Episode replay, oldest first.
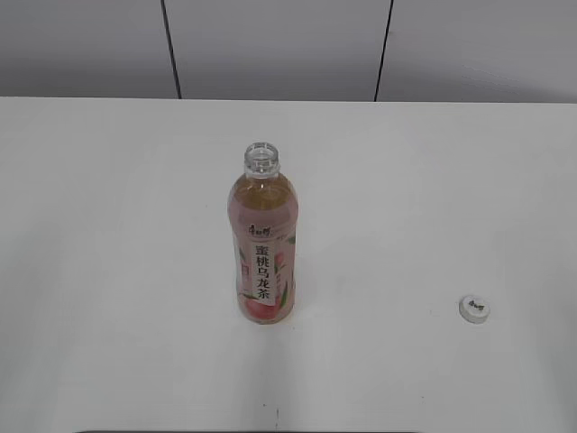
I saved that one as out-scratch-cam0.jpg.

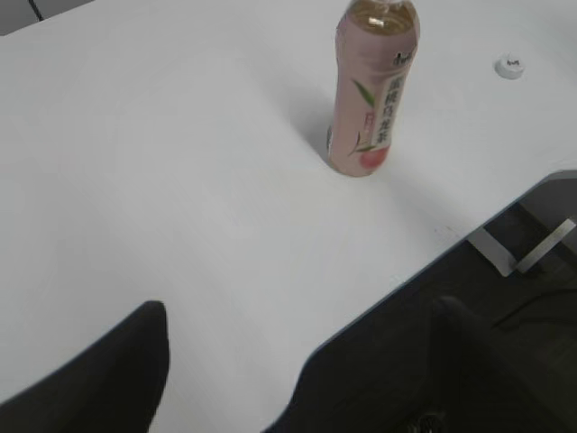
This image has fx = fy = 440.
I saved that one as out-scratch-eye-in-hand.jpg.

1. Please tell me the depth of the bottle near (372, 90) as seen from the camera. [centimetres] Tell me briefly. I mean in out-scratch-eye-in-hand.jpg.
Somewhere near 32.5 centimeters.
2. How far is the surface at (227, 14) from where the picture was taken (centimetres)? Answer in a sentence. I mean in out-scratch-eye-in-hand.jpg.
The camera is 55.6 centimeters from the surface at (227, 14).
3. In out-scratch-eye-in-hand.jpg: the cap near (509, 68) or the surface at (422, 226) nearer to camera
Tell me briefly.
The surface at (422, 226), I think.
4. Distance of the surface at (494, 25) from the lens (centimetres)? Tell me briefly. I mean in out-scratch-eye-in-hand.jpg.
52.6 centimeters, roughly.
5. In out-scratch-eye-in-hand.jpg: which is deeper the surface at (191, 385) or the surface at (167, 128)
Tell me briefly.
Looks like the surface at (167, 128).
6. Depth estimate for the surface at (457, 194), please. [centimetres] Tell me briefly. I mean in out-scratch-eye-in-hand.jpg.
Roughly 40.2 centimeters.
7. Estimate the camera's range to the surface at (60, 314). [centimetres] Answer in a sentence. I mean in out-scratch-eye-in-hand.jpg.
I'd estimate 35.5 centimeters.
